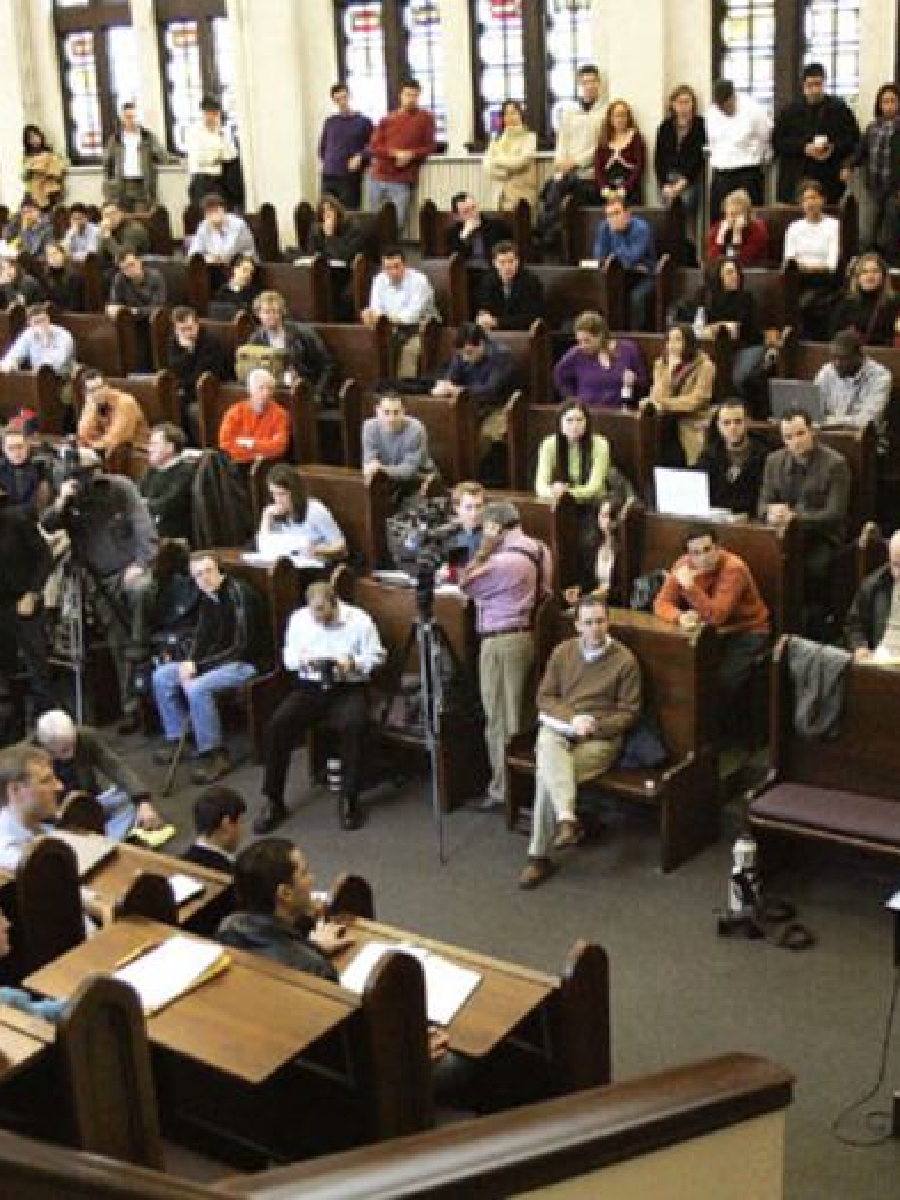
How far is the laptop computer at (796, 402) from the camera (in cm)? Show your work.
Endpoints: (769, 401), (822, 401)
Actual span ≈ 23.5 cm
Span in pixels = 822 − 769 = 53 px
Focal length ≈ 1690 px
Distance = focal length × actual span ÷ span in pixels = 1690 × 23.5 ÷ 53 = 749.3 cm
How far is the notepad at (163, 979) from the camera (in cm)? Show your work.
Endpoints: (139, 1002), (225, 948)
Actual span ≈ 22.1 cm
Span in pixels = √((225 − 139)² + (1002 − 948)²) = 102 px
Distance = focal length × actual span ÷ span in pixels = 1690 × 22.1 ÷ 102 = 366.2 cm
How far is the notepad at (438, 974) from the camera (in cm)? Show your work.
Endpoints: (351, 957), (466, 1003)
Actual span ≈ 28.6 cm
Span in pixels = √((466 − 351)² + (1003 − 957)²) = 124 px
Distance = focal length × actual span ÷ span in pixels = 1690 × 28.6 ÷ 124 = 389.8 cm
